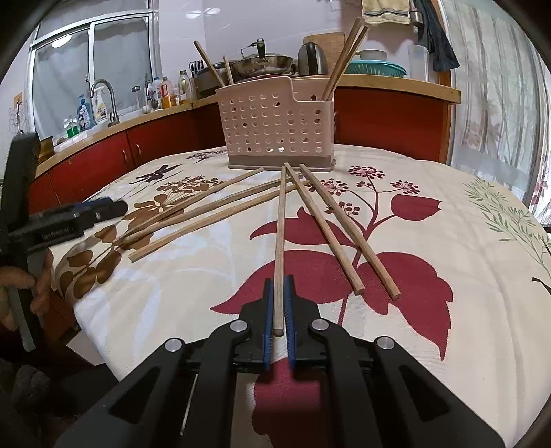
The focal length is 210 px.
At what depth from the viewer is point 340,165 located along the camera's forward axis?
313mm

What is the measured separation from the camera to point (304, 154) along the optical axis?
0.950 feet

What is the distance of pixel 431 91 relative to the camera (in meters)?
0.329

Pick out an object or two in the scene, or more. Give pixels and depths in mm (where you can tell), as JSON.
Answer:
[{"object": "floral bench", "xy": [464, 248]}, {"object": "perforated holder", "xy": [276, 126], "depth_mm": 276}]

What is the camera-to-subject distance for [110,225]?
22.8cm

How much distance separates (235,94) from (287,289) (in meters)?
0.293

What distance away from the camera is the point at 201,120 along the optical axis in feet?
2.952

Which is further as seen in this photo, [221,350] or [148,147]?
[148,147]

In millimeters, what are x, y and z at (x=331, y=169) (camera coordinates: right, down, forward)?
(79, -92, 296)

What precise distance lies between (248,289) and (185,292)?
45mm

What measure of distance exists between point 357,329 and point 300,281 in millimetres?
48

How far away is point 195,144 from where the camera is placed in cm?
98.5

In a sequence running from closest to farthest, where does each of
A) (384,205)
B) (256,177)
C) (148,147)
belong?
(384,205), (256,177), (148,147)

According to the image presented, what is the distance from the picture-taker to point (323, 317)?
4.30 inches

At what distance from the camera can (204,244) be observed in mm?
174

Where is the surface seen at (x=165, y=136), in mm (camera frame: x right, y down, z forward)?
(-535, -457, 828)

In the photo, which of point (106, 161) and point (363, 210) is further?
point (106, 161)

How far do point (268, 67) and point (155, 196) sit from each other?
871mm
